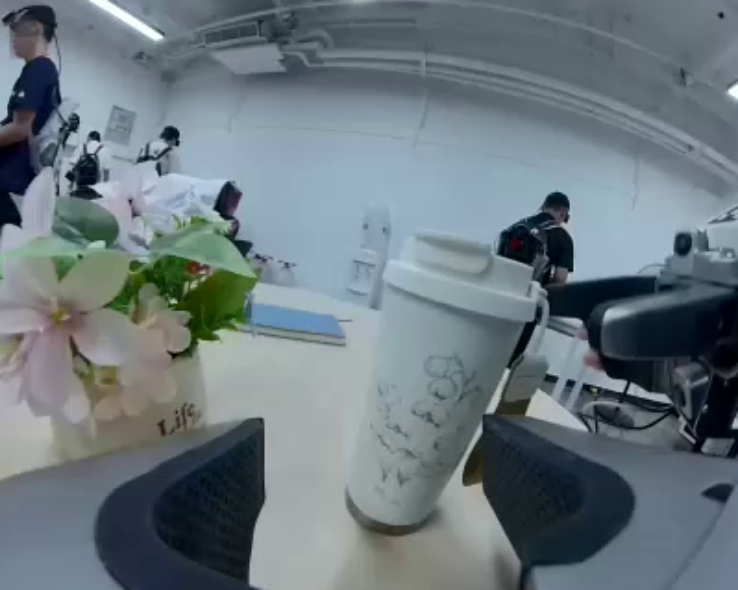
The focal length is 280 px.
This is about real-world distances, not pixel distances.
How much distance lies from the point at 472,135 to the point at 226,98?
3.542 m

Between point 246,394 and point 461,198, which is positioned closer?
point 246,394

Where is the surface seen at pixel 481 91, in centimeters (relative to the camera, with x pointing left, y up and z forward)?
(-126.7, 230.0, 259.4)

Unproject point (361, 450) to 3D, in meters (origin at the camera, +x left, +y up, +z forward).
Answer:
(0.005, -0.101, 0.169)

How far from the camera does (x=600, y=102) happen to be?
180.4cm

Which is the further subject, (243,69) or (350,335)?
(243,69)

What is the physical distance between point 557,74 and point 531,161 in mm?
1057

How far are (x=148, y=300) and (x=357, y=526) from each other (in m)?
0.201

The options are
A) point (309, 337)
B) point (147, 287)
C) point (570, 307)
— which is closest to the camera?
point (147, 287)

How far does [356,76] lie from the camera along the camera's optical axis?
292.2cm

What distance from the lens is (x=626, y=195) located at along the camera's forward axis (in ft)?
7.572

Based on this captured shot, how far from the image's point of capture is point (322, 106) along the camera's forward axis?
120.23 inches

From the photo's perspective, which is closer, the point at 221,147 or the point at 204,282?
the point at 204,282

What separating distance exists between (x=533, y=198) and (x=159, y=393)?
3.245 metres

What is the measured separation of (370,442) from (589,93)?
3232 millimetres

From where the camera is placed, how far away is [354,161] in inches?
118.69

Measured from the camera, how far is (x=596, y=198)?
94.75 inches

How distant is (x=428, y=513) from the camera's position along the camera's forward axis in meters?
0.165

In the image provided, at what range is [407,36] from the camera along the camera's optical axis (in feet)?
8.064

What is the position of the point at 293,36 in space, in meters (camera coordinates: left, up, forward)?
(0.887, 2.956, 2.438)

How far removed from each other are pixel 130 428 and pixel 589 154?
3760mm

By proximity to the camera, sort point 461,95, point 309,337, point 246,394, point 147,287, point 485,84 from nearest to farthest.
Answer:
1. point 147,287
2. point 246,394
3. point 309,337
4. point 485,84
5. point 461,95

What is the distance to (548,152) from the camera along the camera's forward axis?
98.08 inches
